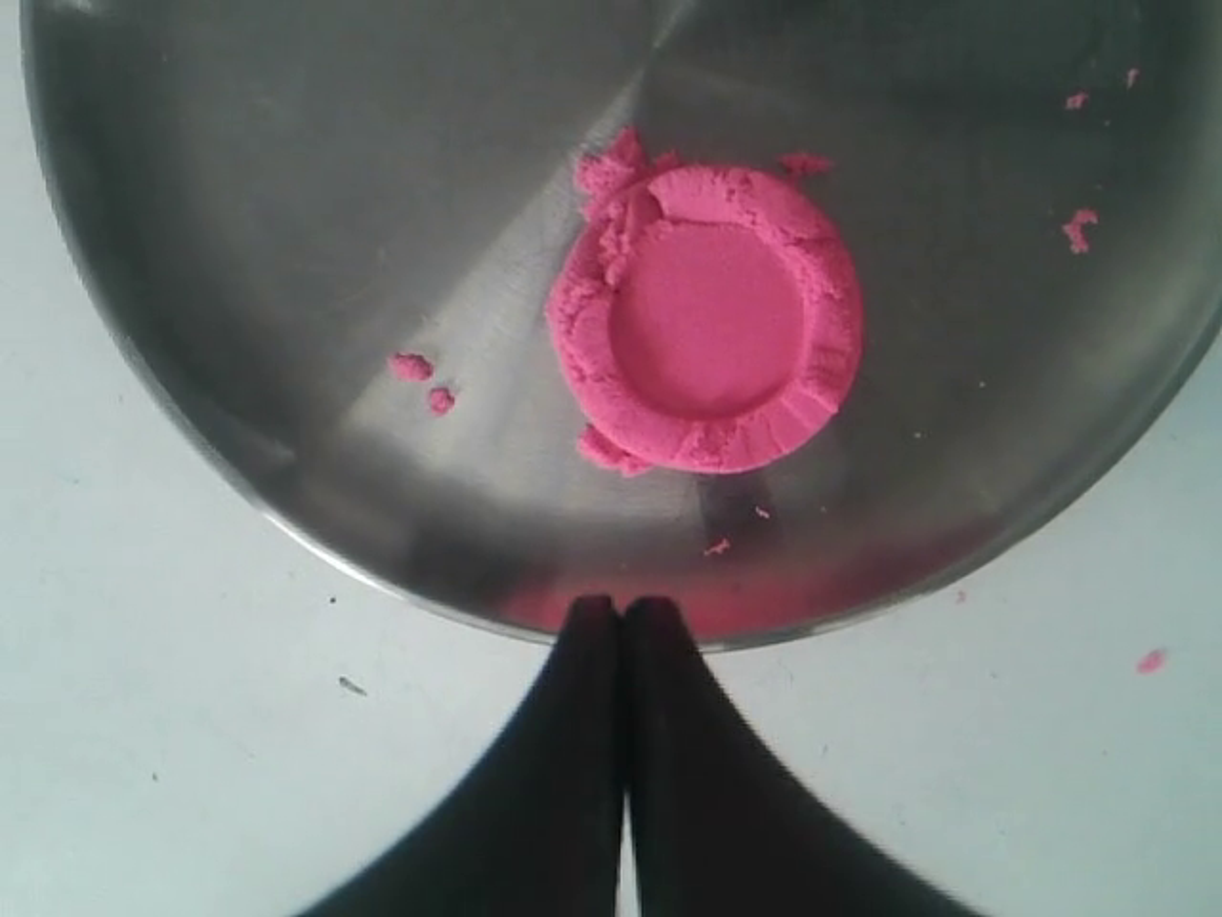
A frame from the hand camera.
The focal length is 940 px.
need width of the pink dough at (x=707, y=300)
Answer in a sentence.
The physical width of the pink dough at (x=707, y=300) comes out to 6.2 centimetres.
